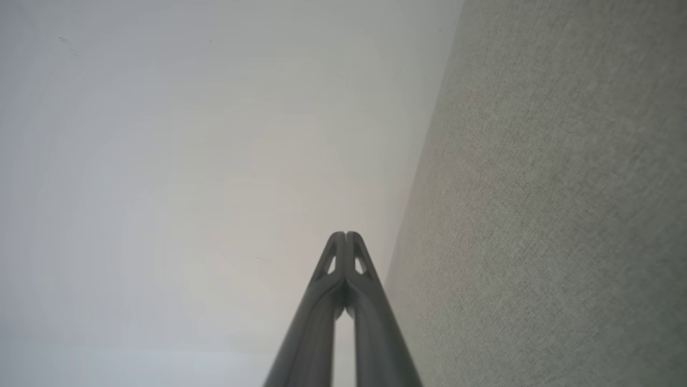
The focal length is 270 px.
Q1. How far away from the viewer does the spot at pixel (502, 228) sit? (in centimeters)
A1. About 18.8 cm.

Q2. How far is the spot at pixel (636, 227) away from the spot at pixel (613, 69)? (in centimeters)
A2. About 7.3 cm apart.

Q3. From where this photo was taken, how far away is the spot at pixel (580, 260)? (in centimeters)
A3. About 12.8 cm.

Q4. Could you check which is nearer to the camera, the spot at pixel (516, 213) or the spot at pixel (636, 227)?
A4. The spot at pixel (636, 227) is closer to the camera.

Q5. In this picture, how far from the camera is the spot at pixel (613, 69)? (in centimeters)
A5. About 11.4 cm from the camera.

